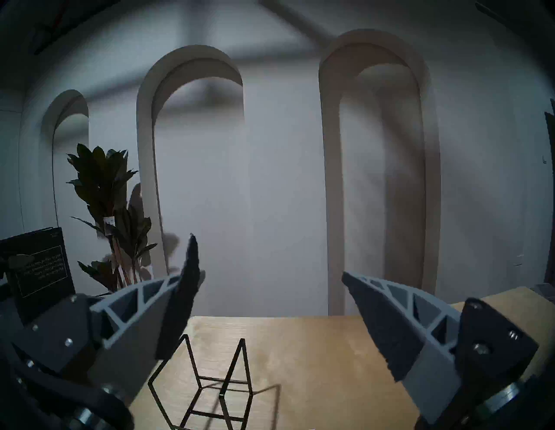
**If I'm looking through this camera, how far away is the surface at (281, 35) in metres?**
The surface at (281, 35) sits about 1.25 metres away.

**If I'm looking through this camera, how far away is the surface at (422, 184) in metres?**
The surface at (422, 184) sits about 1.47 metres away.

**If I'm looking through this camera, how far away is the surface at (298, 97) in metres?**
The surface at (298, 97) sits about 1.29 metres away.

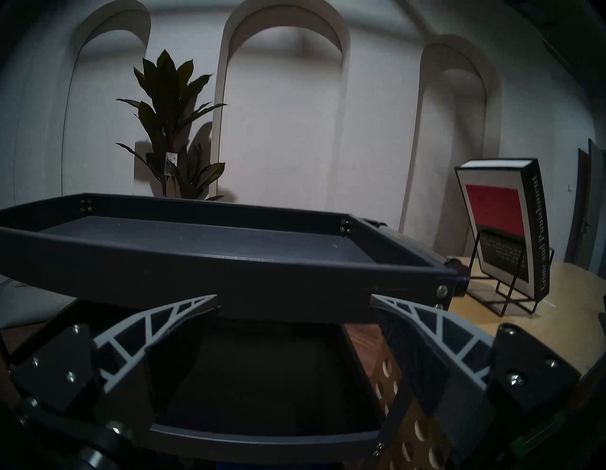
**If I'm looking through this camera, how far away is the surface at (160, 274) in metres?**
The surface at (160, 274) sits about 0.19 metres away.

**If I'm looking through this camera, how far away is the surface at (197, 38) in metres?**
The surface at (197, 38) sits about 1.20 metres away.

**If I'm looking through this camera, how far away is the surface at (268, 137) in metres?**
The surface at (268, 137) sits about 1.56 metres away.

